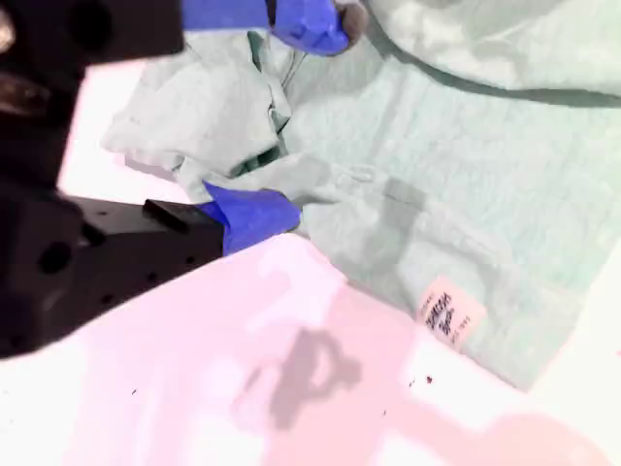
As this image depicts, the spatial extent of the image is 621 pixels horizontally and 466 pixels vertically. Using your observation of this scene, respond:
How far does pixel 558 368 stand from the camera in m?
0.109

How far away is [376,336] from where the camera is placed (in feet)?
0.487

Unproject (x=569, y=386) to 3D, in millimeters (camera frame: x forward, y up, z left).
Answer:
(108, -43, -73)

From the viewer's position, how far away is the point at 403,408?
14.1 centimetres

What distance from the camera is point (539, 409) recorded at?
113mm

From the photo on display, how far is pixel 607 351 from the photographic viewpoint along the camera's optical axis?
0.337 ft

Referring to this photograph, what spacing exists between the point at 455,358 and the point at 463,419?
0.020 metres

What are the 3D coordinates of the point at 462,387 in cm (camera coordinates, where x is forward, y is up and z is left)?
(12.7, -5.0, -5.0)

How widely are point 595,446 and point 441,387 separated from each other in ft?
0.143

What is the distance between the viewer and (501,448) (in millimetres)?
120

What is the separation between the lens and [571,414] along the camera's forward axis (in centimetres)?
10.8

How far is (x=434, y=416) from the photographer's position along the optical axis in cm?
13.4

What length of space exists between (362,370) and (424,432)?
31 mm
